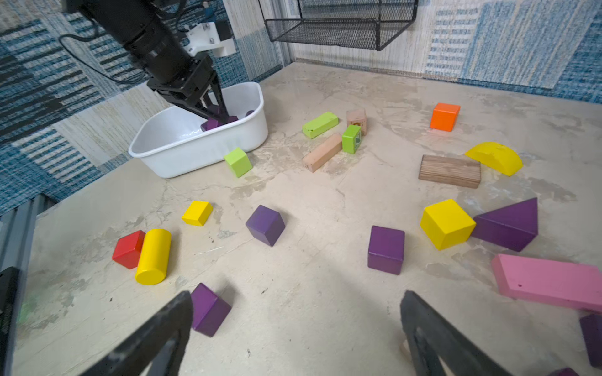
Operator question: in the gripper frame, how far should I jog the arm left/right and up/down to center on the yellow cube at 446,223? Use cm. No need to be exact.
It's 14 centimeters right and 3 centimeters down in the gripper's frame.

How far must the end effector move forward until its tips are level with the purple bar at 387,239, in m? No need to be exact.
0.09 meters more.

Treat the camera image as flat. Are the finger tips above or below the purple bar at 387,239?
In the camera image, the finger tips are below the purple bar at 387,239.

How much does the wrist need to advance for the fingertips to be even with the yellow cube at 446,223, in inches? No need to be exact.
Looks like 4 inches.

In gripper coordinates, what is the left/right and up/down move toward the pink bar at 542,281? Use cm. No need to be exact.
The in-plane displacement from the gripper axis to the pink bar at 542,281 amounts to 19 centimeters right and 5 centimeters down.

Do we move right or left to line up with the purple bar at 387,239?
Should be right.

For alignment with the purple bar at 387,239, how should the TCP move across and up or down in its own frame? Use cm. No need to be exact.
Aligning the claw with the purple bar at 387,239 in the tool frame takes 8 centimeters right and 4 centimeters down.

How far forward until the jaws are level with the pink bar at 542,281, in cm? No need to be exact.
Something like 5 centimeters.

